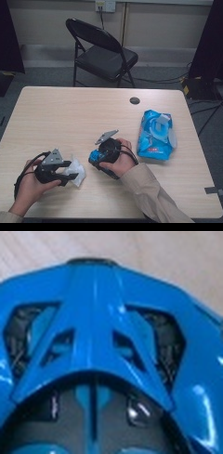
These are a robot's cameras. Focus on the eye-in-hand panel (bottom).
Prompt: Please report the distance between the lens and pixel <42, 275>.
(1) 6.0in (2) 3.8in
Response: 2

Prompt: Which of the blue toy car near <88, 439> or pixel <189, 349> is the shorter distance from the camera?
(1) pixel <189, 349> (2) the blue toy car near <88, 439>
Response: 2

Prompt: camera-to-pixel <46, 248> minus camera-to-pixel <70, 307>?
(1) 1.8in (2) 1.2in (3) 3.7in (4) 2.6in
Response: 1

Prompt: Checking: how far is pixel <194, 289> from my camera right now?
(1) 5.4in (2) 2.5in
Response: 1

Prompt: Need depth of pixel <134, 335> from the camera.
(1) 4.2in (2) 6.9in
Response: 1

